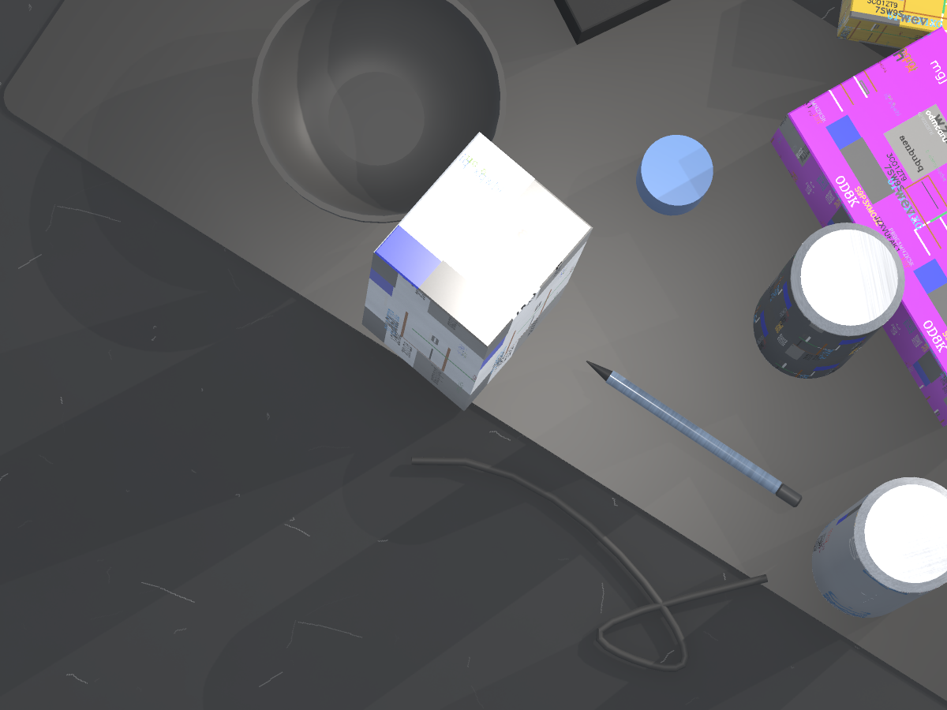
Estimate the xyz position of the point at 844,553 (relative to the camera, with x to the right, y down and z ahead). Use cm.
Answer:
(17.2, 9.2, 163.3)

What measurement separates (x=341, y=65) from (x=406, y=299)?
203 mm

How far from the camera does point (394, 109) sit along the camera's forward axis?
175.1 centimetres

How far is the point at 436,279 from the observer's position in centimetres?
155.3

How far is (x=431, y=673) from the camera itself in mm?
1712

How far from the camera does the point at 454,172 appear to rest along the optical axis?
1562 mm

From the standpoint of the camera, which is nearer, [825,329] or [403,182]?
[825,329]

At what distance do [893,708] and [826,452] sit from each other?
0.13m

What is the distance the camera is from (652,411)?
5.685 feet

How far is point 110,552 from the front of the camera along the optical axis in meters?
1.71

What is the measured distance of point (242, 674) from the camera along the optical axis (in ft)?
5.60

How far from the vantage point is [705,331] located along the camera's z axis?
174.6 centimetres

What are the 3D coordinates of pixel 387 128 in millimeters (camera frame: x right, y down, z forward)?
(-43, -113, 1750)

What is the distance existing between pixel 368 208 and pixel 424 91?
72 mm

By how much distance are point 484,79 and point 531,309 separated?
168mm

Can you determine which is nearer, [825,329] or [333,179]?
[825,329]
